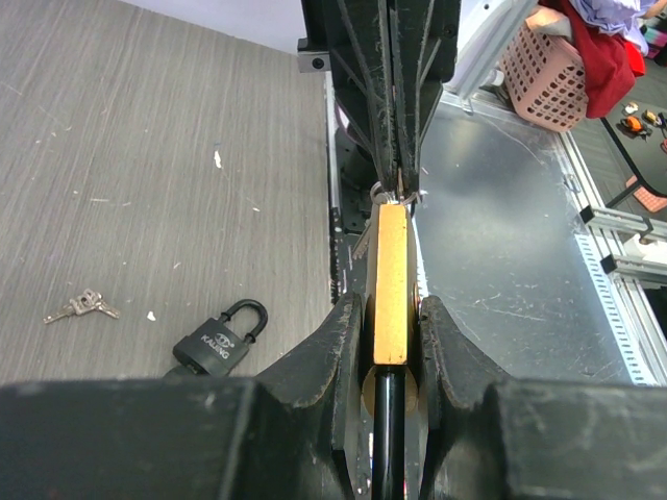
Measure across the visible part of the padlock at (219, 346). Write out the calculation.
True size ≈ 5.3 cm
Edges: (203, 324), (234, 366)
Size in pixels = √((234 − 203)² + (366 − 324)²) = 52 px
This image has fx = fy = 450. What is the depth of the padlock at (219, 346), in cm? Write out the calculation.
Depth = focal length × true size / size in pixels = 450 × 5.3 / 52 = 45.9 cm
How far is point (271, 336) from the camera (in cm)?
49.5
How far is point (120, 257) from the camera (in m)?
0.47
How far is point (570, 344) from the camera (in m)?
0.68
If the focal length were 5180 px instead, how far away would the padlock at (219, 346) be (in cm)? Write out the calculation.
Depth = focal length × true size / size in pixels = 5180 × 5.3 / 52 = 528.0 cm
